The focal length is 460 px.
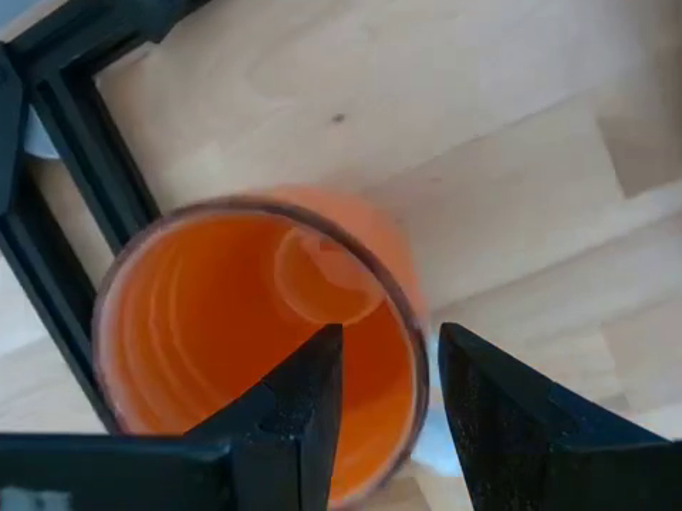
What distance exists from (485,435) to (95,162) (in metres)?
0.191

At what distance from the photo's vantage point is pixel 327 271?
0.198 meters

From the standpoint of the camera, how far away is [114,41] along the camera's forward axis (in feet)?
0.611

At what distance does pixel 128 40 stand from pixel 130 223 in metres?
0.076

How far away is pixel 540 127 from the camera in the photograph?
0.176 metres

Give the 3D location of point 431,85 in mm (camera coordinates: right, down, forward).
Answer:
(35, -66, 179)

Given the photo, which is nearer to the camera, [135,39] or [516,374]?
[516,374]

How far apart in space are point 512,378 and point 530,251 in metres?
0.124

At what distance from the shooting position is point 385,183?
0.625 ft

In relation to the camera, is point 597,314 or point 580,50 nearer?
point 580,50

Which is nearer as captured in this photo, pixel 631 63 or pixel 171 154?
pixel 631 63

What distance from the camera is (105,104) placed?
0.662ft

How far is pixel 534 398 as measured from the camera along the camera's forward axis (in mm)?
68

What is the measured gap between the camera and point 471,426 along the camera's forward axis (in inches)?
3.30

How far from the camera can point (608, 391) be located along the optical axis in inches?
7.72

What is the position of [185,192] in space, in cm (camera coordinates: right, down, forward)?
(-6.9, -2.8, 20.6)

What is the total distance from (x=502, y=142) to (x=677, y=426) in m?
0.145
